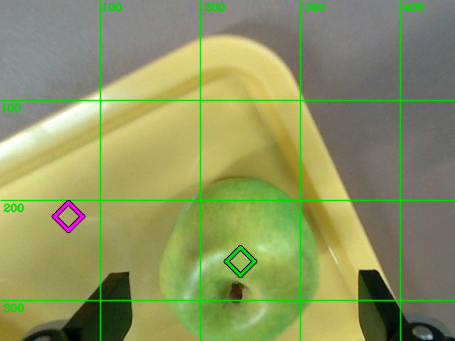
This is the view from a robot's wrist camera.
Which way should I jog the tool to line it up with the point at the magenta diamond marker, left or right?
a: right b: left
b
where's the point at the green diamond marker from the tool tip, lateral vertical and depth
Left 0.3 centimetres / up 0.3 centimetres / forward 1.1 centimetres.
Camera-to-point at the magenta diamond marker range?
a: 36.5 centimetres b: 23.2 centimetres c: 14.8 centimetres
b
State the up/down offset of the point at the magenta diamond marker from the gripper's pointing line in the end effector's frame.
Up 0.4 centimetres.
